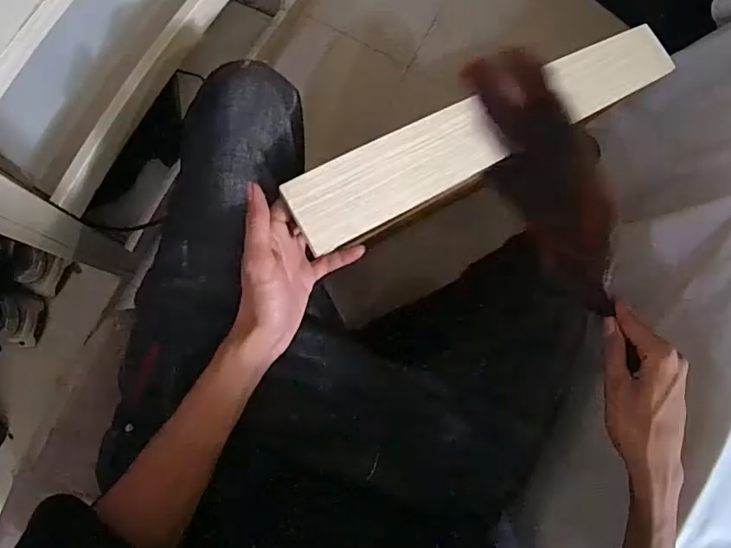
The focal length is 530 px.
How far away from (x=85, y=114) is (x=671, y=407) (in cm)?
62.3

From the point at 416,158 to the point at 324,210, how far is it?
0.087m

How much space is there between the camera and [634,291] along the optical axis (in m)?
0.572

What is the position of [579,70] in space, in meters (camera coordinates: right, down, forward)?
(0.211, -0.194, 0.463)

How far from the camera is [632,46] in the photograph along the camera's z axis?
48.9 centimetres

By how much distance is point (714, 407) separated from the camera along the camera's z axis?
0.411 metres

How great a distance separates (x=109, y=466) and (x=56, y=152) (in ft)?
1.104

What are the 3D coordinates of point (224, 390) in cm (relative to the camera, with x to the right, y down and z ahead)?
(-10.1, 8.5, 37.0)

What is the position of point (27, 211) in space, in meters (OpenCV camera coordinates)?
(-0.297, -0.052, 0.399)

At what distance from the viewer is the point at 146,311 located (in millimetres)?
424

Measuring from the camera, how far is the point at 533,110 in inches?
16.66

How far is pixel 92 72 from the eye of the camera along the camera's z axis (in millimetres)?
508

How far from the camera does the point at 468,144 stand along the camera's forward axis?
0.434 meters

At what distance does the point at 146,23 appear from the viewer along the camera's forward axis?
52.4 cm

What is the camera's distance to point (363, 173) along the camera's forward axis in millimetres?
418
